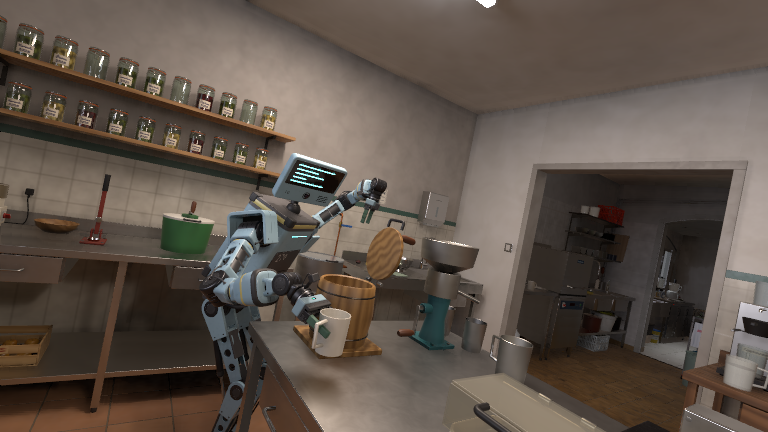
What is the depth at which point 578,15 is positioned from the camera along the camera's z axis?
2096 millimetres

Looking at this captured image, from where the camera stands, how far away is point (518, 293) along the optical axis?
344.4cm

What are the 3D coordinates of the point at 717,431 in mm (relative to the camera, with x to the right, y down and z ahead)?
(544, 351, 576)

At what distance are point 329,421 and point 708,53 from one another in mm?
2965

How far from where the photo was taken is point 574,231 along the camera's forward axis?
5.358 meters

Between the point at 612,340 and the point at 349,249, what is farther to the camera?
the point at 612,340

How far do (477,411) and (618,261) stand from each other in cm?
671.9

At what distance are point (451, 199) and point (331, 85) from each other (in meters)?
1.841

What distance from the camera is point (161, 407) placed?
2071 mm

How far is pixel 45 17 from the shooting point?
2.093 meters

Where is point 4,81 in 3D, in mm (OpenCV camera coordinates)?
(-2169, -769, 2019)

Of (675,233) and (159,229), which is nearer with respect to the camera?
(159,229)

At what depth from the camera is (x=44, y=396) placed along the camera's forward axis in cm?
196.7

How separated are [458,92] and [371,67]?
0.939m

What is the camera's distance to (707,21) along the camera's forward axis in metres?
1.936

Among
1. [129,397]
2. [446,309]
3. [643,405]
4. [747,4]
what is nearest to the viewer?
[446,309]

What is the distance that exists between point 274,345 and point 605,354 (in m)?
5.696

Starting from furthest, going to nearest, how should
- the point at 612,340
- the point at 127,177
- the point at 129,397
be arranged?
the point at 612,340 > the point at 127,177 > the point at 129,397

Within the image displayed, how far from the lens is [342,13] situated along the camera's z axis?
258.3 cm

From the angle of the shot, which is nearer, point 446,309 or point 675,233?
point 446,309

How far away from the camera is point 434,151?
3.860 m

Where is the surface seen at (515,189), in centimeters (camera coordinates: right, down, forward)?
(133.0, -26.8, 357.2)

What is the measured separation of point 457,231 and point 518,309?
3.569ft
